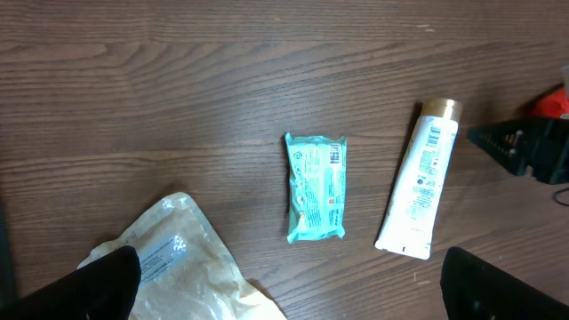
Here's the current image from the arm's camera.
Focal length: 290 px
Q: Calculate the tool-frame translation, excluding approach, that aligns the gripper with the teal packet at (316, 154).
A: 0.037 m right; 0.074 m down
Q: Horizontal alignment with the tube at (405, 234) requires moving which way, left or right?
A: right
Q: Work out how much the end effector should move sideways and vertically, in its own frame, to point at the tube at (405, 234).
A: 0.157 m right; 0.180 m down
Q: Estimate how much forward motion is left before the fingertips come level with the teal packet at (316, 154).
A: roughly 0.245 m
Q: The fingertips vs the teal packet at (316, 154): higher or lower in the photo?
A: lower
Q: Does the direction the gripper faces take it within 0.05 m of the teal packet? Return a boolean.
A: false
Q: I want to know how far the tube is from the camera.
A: roughly 0.377 m
